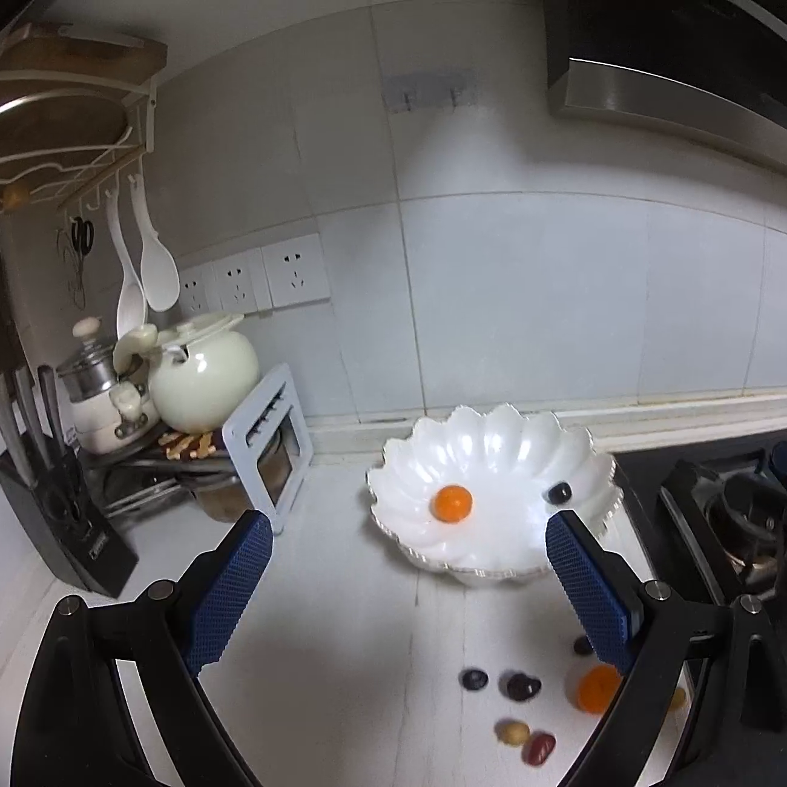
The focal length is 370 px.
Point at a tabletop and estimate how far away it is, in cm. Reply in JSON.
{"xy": [353, 606], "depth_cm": 34.2}
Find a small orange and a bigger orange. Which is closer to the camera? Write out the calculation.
Small orange: pixel (453, 503), depth ≈ 40.8 cm
Bigger orange: pixel (595, 691), depth ≈ 19.7 cm
Comparison: 19.7 < 40.8
Answer: bigger orange
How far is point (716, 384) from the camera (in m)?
0.477
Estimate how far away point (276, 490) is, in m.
0.471
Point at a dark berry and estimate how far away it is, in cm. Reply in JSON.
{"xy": [560, 492], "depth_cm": 40.9}
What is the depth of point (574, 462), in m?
0.441
